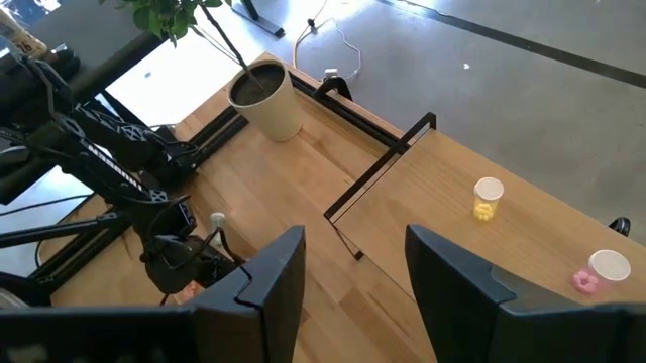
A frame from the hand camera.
> in gripper-cam coordinates, is the pink bottle located at (605,270) an up move or a down move? Answer in a sentence.
Seen from the hand camera, aiming at the pink bottle located at (605,270) calls for a shift down.
> how far do I still have to push forward to be even with the pink bottle located at (605,270)
(in cm) Answer in a sentence.
Measured along the approach axis, the fingertips are short of the pink bottle located at (605,270) by 13.5 cm.
> Do we move right or left to line up with the pink bottle located at (605,270)? Answer in a sentence.
With the gripper as reference, the pink bottle located at (605,270) sits to the right.
